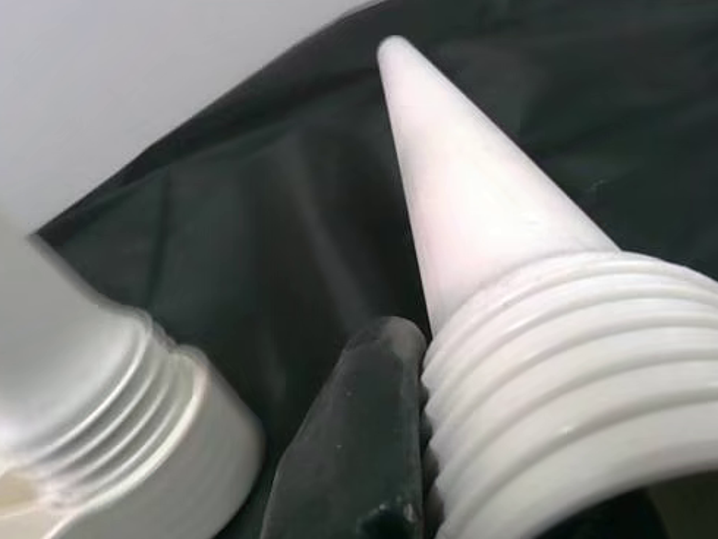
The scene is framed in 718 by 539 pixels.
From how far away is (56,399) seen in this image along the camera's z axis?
17.0 centimetres

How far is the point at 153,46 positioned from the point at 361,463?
55.6cm

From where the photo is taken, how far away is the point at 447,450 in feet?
0.210

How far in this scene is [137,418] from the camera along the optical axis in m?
0.179

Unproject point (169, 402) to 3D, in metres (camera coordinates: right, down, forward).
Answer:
(-0.059, 0.041, 0.187)

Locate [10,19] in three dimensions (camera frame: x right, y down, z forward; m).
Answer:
(-0.289, -0.208, 0.505)

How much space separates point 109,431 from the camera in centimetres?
17.4

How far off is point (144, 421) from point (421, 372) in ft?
0.433

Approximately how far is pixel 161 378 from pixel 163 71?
17.13 inches

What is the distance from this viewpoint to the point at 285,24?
551 millimetres

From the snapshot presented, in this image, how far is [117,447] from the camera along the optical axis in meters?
0.175

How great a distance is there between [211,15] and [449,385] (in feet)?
1.787

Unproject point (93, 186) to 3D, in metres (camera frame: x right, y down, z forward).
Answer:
(-0.255, -0.079, 0.578)

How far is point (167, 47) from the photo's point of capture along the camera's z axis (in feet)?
1.770

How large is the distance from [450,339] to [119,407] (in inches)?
5.38

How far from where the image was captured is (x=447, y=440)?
6.4 centimetres

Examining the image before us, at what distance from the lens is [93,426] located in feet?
0.563
